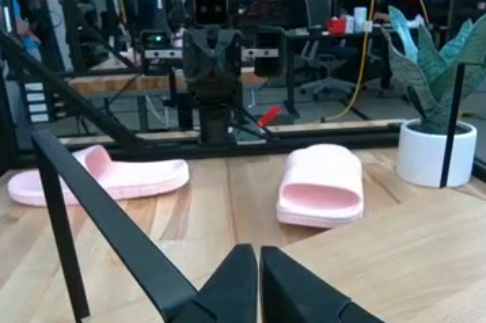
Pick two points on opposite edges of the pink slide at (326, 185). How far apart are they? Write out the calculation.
True span ≈ 9.3 cm
Endpoints: (281, 185), (361, 185)
Apparent span = 361 - 281 = 80 px
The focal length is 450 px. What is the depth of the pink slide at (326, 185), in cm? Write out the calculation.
Depth = focal length · true span / apparent span = 450 · 9.3 / 80 = 52.3 cm
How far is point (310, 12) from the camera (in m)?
4.509
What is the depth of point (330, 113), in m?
4.493
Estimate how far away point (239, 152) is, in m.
0.764
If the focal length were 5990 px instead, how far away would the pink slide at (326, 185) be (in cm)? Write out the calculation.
Depth = focal length · true span / apparent span = 5990 · 9.3 / 80 = 696.3 cm
